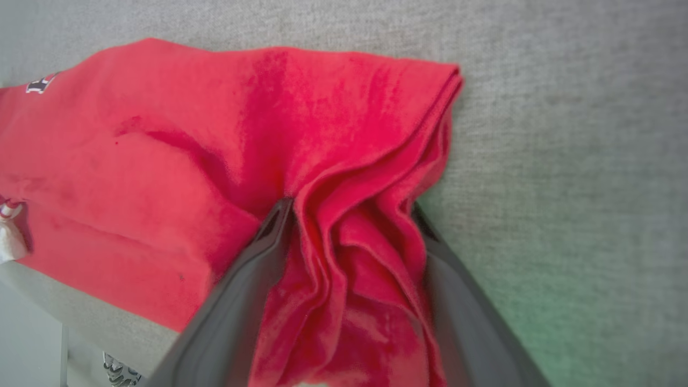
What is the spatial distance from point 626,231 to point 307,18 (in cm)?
12.2

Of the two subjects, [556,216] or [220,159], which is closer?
[556,216]

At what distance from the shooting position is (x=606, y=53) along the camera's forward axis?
0.07 m

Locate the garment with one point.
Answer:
(160,160)

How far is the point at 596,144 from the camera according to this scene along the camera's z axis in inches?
2.68

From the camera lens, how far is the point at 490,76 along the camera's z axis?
3.04 inches

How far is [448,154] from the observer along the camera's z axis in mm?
83

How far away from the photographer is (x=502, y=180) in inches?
3.05

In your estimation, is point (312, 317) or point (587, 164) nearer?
point (587, 164)

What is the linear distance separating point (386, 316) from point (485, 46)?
94mm

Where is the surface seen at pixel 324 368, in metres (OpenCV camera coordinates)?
(-0.007, 0.068, 0.100)

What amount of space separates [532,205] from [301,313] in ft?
0.29

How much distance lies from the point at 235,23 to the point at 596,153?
139 mm

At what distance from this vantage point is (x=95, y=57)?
0.15m

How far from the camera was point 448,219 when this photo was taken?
84 mm

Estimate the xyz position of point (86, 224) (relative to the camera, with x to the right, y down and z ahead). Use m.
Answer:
(-0.155, 0.020, 0.154)

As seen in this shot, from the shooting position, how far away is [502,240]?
0.08 metres

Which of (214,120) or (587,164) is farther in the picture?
(214,120)
